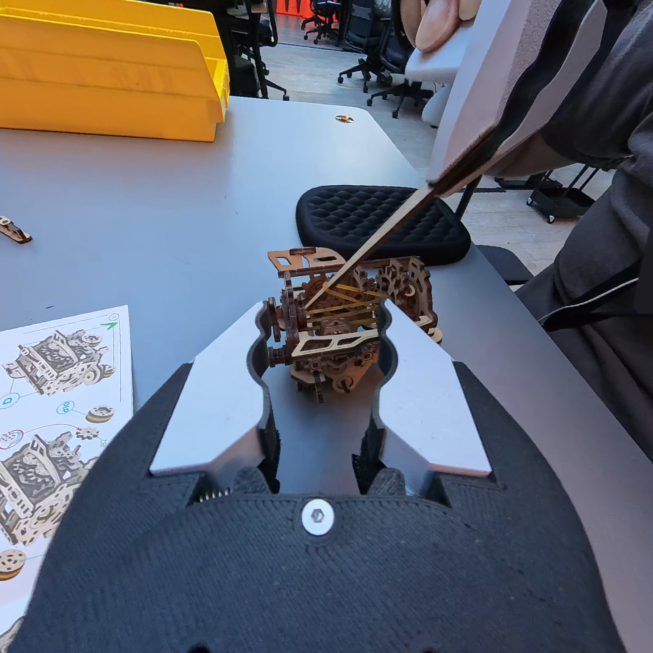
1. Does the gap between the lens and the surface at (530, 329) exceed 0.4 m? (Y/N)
N
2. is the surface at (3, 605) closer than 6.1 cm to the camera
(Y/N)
N
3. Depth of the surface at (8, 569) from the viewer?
I'd estimate 11.4 cm.
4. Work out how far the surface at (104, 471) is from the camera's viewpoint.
6.2 cm, roughly.
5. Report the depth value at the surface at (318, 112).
51.6 cm.
